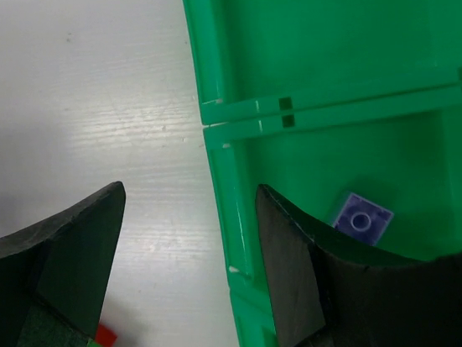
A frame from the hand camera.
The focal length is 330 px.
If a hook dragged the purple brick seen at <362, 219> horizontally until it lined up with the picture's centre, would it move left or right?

Left.

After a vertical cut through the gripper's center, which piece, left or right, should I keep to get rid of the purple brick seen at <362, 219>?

Left.

